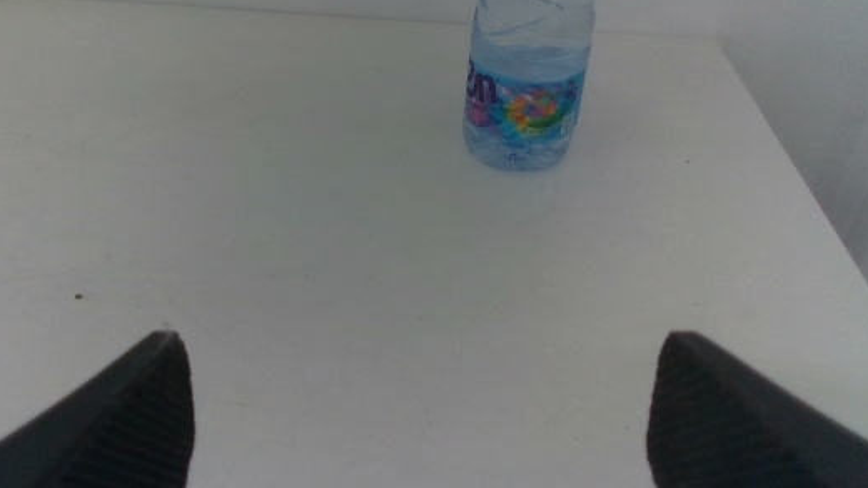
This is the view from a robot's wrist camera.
Which way and how far, on each of its three axes, should the hand travel to reach the bottle? Round it.
7 centimetres right, 1 centimetre up and 29 centimetres forward.
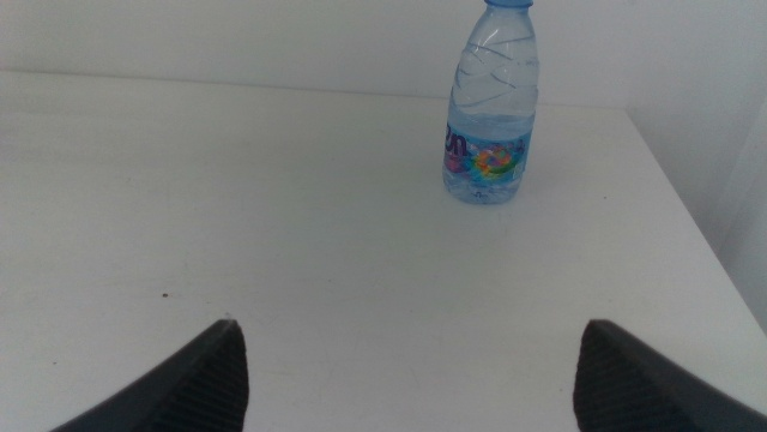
Which way and how far, on each of its three axes, should the hand travel to reach the bottle? Round it.
7 centimetres right, 2 centimetres up and 29 centimetres forward.
